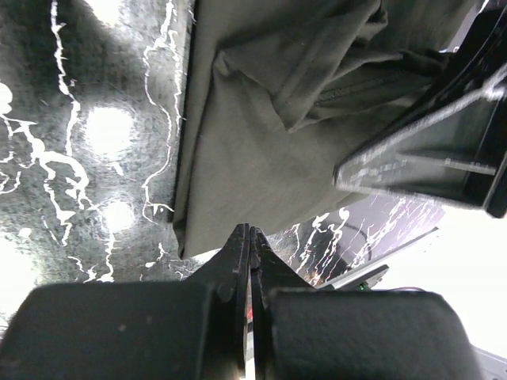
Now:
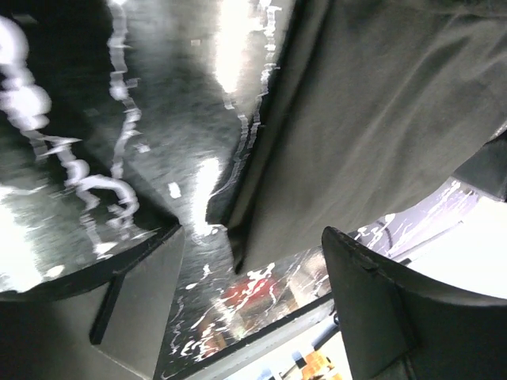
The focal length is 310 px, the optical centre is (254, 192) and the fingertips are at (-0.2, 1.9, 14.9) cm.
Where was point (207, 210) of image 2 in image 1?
[149, 189]
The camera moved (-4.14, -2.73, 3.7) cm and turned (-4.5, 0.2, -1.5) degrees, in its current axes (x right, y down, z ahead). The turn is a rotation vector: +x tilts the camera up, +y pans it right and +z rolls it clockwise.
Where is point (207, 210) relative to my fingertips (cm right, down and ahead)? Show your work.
In image 1: (149, 189)
Lens distortion: small
Without the rotation = (149, 189) rotated by (4.5, -0.2, 1.5) degrees = (148, 162)
Disparity in x = 148 − 207 = -59 px
Pixels from centre = 148 − 254 = -106 px
Depth = (focal length × move right − pixels from centre × move ahead) ÷ disparity = (310 × (-4.14) − (-106) × 3.7) ÷ (-59) = (-1283.4 − (-392.2)) ÷ (-59) = -891.2 ÷ (-59) = 15.1 cm
Right of the camera = (x − centre x) × depth ÷ focal length = (207 − 254) × 15.1 ÷ 310 = -2.3 cm
Down from the camera = (y − centre y) × depth ÷ focal length = (210 − 192) × 15.1 ÷ 310 = 0.9 cm
Offset = (right, down, depth) − fingertips = (-2.3, 0.9, 15.1) − (-0.2, 1.9, 14.9) = (-2.1, -1.0, 0.2) cm
Between the fingers? maybe
